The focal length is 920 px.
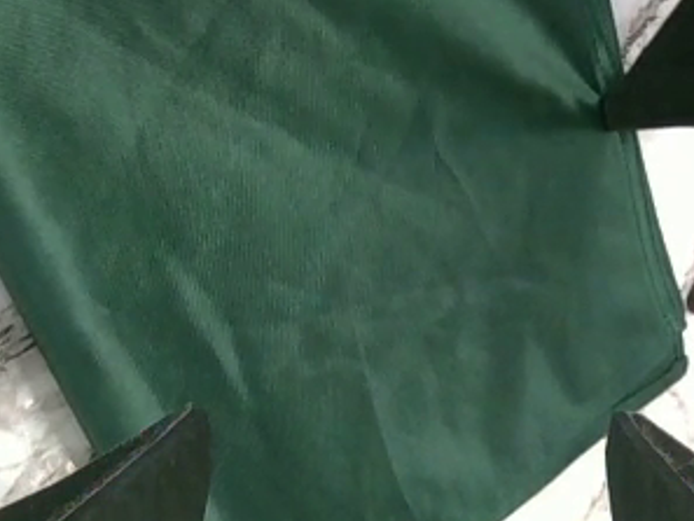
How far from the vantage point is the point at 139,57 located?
0.796ft

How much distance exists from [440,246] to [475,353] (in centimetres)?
3.9

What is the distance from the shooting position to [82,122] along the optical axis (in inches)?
9.21

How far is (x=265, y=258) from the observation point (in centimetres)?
26.2

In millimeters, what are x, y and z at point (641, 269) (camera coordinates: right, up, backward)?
(119, -4, -360)

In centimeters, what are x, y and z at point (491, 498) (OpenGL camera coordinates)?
(5.1, -8.3, -31.1)

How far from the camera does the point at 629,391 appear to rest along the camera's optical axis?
0.358 m

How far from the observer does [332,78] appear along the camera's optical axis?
0.278 meters

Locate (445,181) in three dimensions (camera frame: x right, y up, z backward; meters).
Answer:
(0.033, 0.026, -0.303)

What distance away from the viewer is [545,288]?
0.330 meters

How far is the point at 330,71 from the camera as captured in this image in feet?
0.910

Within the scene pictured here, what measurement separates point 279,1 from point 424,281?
0.315 ft

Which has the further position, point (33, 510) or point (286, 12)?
point (286, 12)

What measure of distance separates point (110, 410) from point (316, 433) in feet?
0.205

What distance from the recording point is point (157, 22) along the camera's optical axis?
0.807 ft

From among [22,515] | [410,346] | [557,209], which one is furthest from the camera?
[557,209]

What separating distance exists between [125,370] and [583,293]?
180 mm

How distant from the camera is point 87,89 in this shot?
0.235 m

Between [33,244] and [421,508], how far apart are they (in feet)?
0.474

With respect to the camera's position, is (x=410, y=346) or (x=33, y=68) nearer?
(x=33, y=68)

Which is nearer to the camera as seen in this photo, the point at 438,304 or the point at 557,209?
the point at 438,304

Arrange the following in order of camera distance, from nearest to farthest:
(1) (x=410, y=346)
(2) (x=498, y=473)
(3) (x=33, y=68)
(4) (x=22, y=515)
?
(4) (x=22, y=515)
(3) (x=33, y=68)
(1) (x=410, y=346)
(2) (x=498, y=473)

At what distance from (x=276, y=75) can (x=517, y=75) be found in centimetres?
9.8
